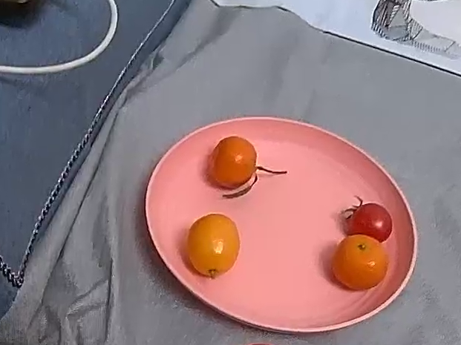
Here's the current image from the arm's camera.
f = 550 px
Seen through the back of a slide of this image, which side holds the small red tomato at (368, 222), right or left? left
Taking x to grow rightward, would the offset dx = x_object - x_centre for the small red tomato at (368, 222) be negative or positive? positive
